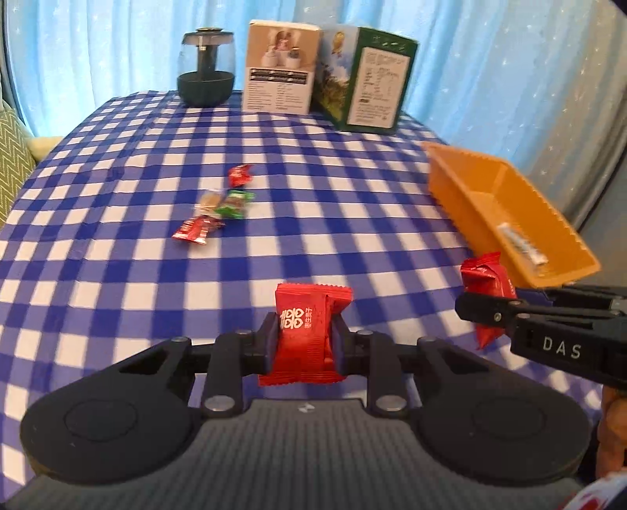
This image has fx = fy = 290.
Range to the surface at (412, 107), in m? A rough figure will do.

0.80 meters from the camera.

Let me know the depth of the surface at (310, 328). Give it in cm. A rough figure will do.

14 centimeters from the camera.

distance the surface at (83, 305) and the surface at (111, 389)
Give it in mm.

Around 197 millimeters.

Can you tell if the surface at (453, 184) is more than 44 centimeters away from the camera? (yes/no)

No.

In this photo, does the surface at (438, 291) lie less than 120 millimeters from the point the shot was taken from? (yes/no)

No.

